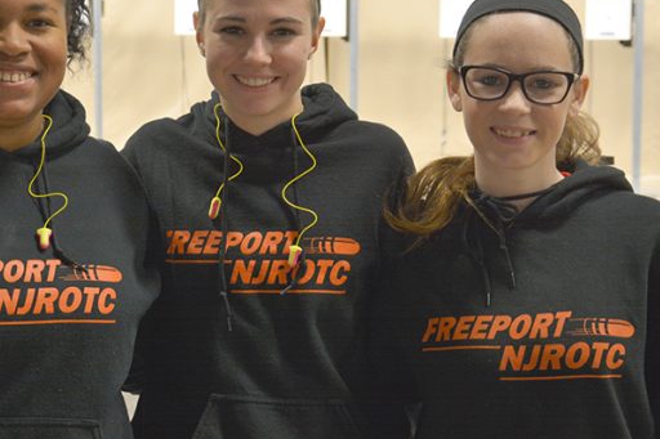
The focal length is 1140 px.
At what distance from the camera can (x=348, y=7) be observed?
933 centimetres

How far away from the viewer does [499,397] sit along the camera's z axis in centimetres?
149

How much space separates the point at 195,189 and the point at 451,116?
8428mm

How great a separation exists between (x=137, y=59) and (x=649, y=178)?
4.55m

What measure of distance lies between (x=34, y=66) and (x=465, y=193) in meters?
0.61

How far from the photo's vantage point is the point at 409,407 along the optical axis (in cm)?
161

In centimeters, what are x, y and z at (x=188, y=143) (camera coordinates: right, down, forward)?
(-20, -11, 162)

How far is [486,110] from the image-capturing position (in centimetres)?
154

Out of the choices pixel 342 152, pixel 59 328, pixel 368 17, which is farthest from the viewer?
pixel 368 17

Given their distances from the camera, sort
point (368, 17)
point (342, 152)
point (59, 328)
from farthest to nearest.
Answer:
point (368, 17)
point (342, 152)
point (59, 328)

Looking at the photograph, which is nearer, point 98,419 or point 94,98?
point 98,419

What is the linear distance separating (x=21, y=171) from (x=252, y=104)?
1.09ft

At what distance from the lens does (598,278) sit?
4.96 ft

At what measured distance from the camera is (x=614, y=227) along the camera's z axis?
1.54m

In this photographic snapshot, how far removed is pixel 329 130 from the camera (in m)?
1.65

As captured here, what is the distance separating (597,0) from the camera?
876 cm

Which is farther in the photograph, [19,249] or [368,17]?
[368,17]

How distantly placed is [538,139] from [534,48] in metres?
0.12

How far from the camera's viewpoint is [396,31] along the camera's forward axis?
992 centimetres

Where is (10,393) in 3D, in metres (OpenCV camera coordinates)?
(-0.38, 0.21, 1.33)

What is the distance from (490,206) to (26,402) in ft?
2.19

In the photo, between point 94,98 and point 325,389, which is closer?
point 325,389

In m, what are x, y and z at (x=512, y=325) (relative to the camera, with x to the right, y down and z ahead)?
(0.23, 0.14, 1.50)
